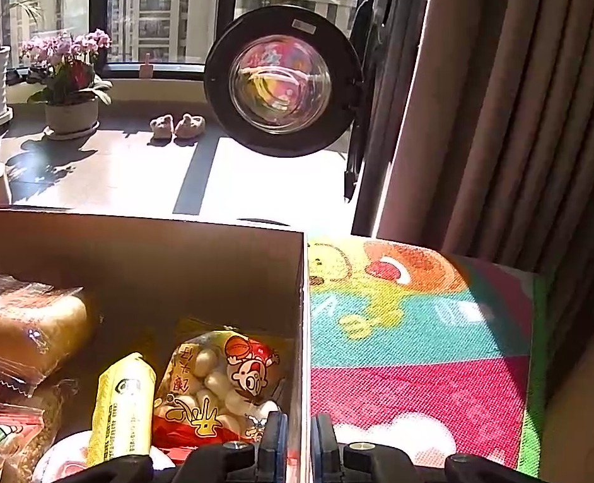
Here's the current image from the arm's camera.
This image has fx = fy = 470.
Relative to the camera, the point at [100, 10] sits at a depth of two hundred ten centimetres.
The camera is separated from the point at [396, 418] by twenty-two centimetres.
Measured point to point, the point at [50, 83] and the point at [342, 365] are two hundred seventeen centimetres apart.
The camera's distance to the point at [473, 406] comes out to twenty-three centimetres.
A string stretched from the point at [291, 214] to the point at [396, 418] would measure one hundred thirty-two centimetres.
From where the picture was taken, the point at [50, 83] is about one hundred eighty-nine centimetres away.
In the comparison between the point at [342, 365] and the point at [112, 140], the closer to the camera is the point at [342, 365].
